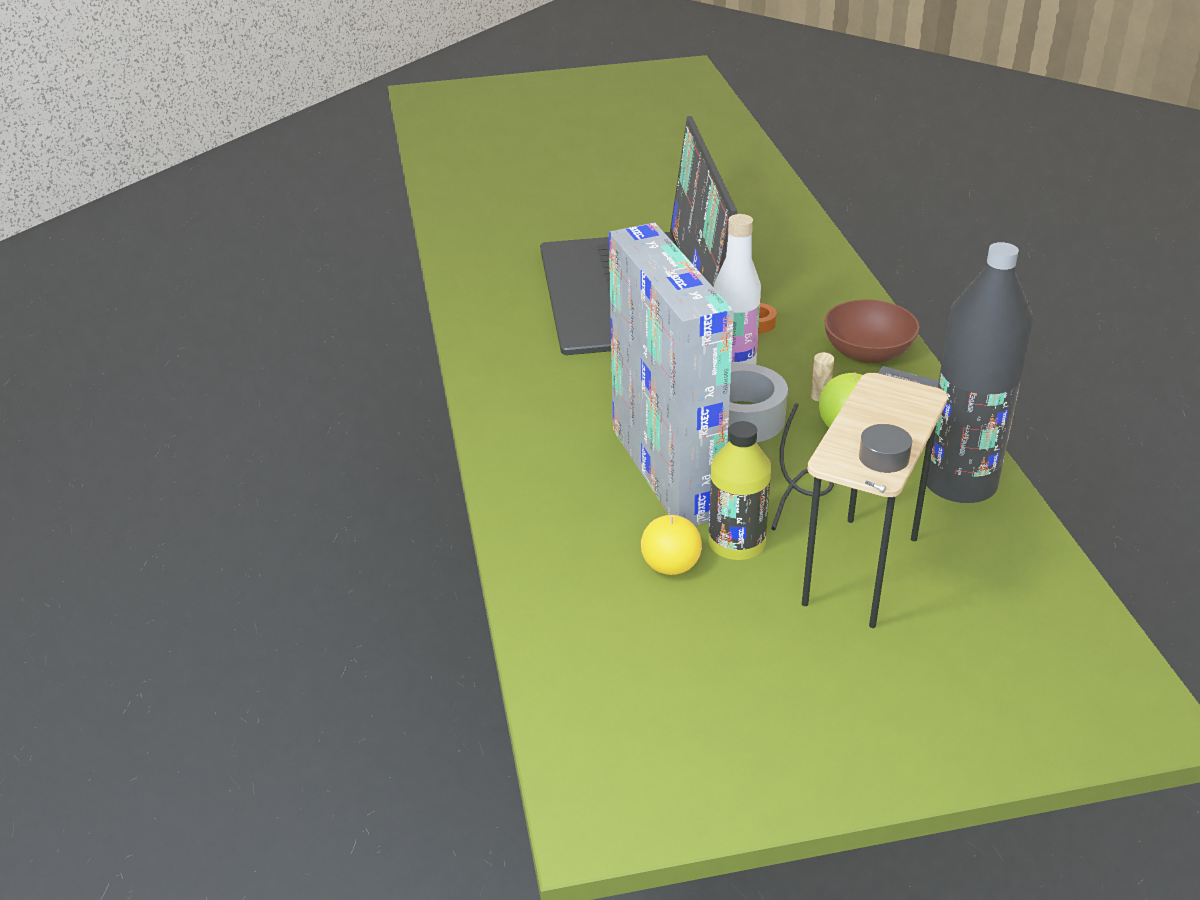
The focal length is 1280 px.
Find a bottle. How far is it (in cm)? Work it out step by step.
Pixel: (741, 289)
Opposite edges: (737, 214), (737, 363)
Span in the image = 363 − 214 = 149 px
Actual span ≈ 20.0 cm
Distance from the camera = focal length × actual span / span in the image = 1280 × 20.0 / 149 = 171.8 cm
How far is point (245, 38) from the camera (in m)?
4.178
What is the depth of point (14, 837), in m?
2.081
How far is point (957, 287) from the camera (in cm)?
340.7
